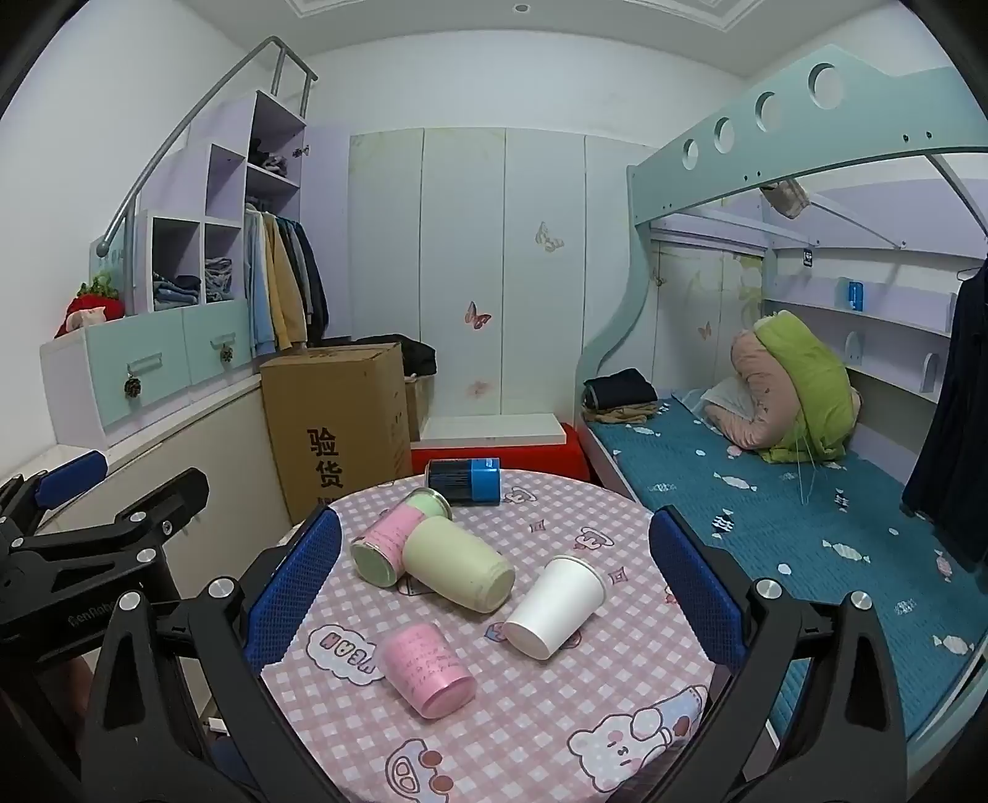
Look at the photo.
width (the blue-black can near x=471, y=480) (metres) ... 0.070
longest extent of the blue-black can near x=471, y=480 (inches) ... 4.3
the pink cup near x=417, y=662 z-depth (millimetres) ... 241
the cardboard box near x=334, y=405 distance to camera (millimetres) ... 1145
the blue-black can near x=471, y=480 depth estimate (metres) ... 0.554
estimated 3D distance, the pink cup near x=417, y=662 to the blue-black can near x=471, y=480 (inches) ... 12.8
